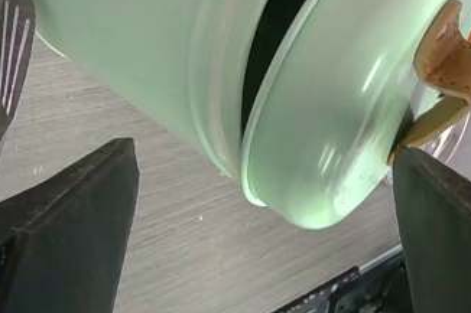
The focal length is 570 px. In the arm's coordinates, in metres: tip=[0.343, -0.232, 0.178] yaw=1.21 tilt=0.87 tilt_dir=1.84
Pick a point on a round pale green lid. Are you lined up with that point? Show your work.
Round pale green lid: pixel (340, 88)
Going straight down, the gripper lands at: (254, 147)
Error right in the image ≈ 0.011 m
Error up in the image ≈ 0.020 m
Image right, in the arm's axes = (cos(yaw), sin(yaw)) = (cos(1.21), sin(1.21)) = (0.353, 0.936)
Image up, in the arm's axes = (-sin(yaw), cos(yaw)) = (-0.936, 0.353)
Move = error right * image right + error up * image up = 0.011 * (0.353, 0.936) + 0.020 * (-0.936, 0.353) = (-0.015, 0.017) m
New position = tip + move = (0.343, -0.232) + (-0.015, 0.017) = (0.328, -0.215) m
Distance to move = sqrt((-0.015)^2 + 0.017^2) = 0.023 m
Lined up (within 0.02 m)? 0.023 >= 0.02, so no
